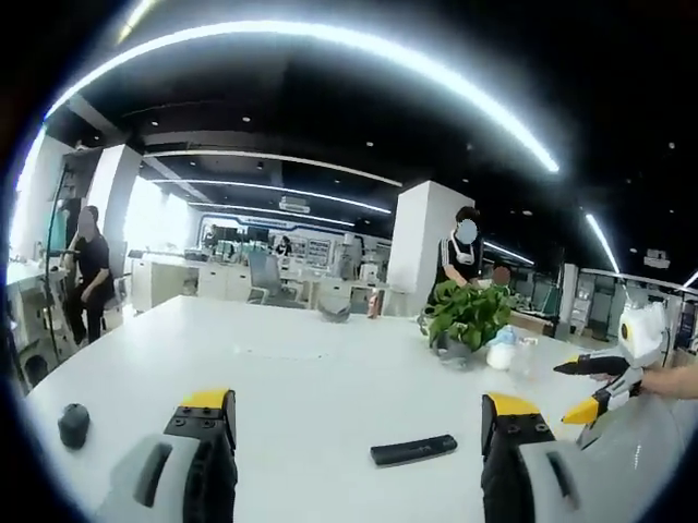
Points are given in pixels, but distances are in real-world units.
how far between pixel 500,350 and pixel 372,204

My estimate is 461.6 cm.

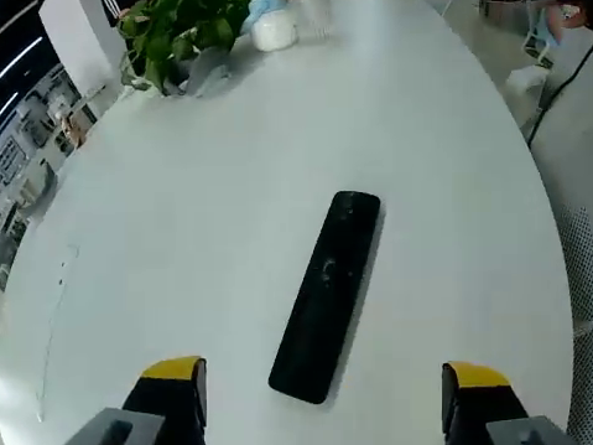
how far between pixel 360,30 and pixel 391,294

My estimate is 59.4 cm.

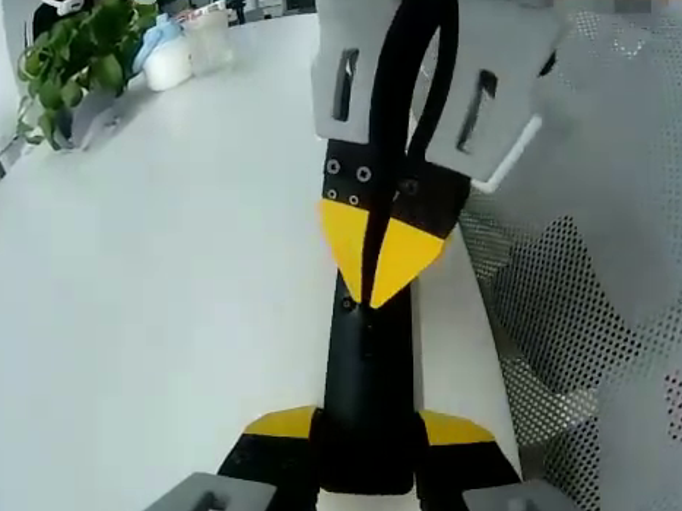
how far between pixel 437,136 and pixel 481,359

My estimate is 10.6 cm.

